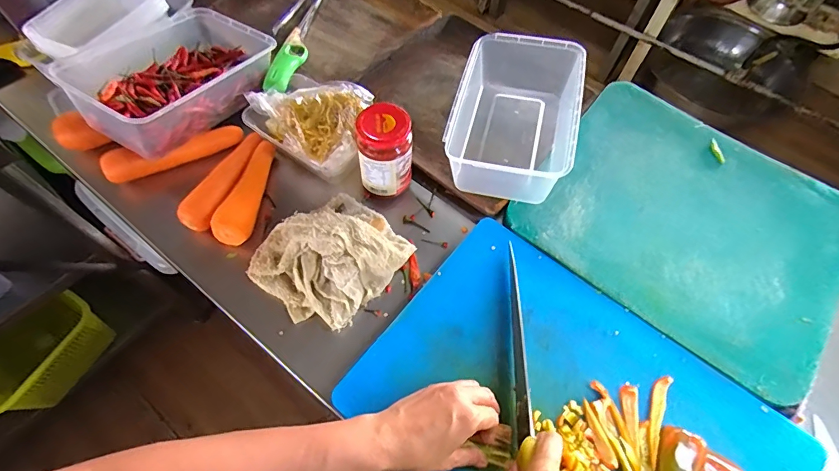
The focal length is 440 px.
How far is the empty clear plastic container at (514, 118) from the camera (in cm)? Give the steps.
Edge pixels: (514, 33), (514, 201)
True size ≈ 23.5 cm
Apparent size = 201 - 33 = 168 px
Depth = focal length × true size / apparent size = 440 × 23.5 / 168 = 61.5 cm
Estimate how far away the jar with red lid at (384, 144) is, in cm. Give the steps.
Edge pixels: (383, 102), (383, 197)
True size ≈ 12.4 cm
Apparent size = 197 - 102 = 95 px
Depth = focal length × true size / apparent size = 440 × 12.4 / 95 = 57.4 cm
